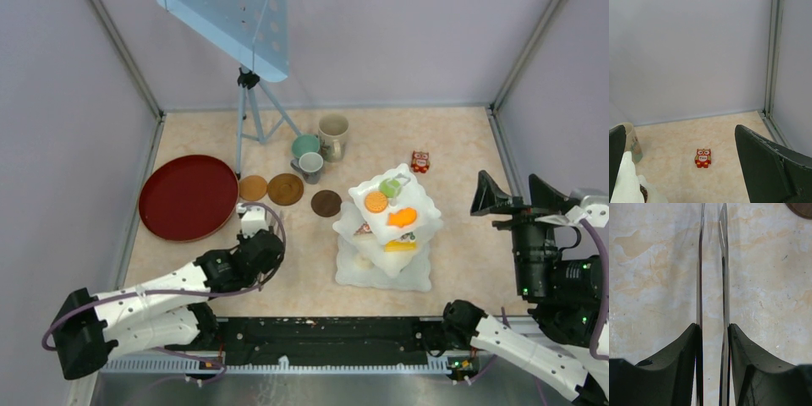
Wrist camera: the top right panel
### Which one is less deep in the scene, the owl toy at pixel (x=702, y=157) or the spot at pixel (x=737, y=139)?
the spot at pixel (x=737, y=139)

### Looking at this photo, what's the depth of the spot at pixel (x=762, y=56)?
29.8 inches

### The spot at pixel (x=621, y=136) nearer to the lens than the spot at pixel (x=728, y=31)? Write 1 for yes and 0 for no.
1

